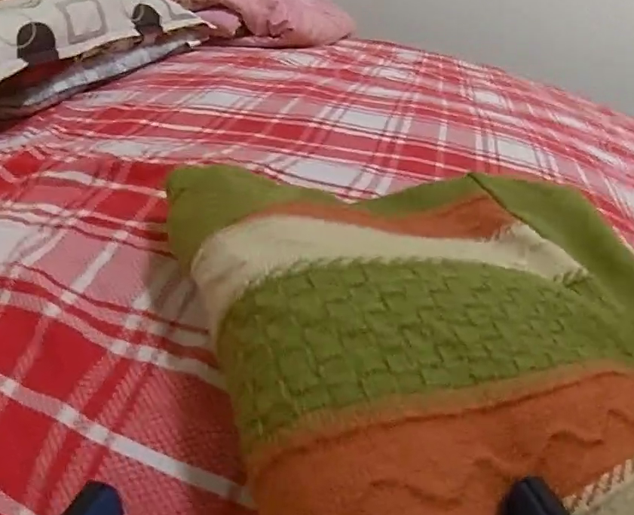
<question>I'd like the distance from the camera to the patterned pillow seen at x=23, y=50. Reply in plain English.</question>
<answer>Seen from the camera, the patterned pillow seen at x=23, y=50 lies at a depth of 0.403 m.</answer>
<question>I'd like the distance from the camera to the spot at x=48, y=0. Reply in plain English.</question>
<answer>Seen from the camera, the spot at x=48, y=0 lies at a depth of 0.464 m.</answer>
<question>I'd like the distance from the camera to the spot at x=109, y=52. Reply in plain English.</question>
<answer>Seen from the camera, the spot at x=109, y=52 lies at a depth of 0.597 m.</answer>
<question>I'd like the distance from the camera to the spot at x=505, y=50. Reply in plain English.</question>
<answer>Seen from the camera, the spot at x=505, y=50 lies at a depth of 1.667 m.</answer>
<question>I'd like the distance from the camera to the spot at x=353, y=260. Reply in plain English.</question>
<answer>Seen from the camera, the spot at x=353, y=260 lies at a depth of 0.143 m.</answer>
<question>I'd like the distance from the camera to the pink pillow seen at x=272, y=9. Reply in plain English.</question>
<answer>Seen from the camera, the pink pillow seen at x=272, y=9 lies at a depth of 0.917 m.</answer>
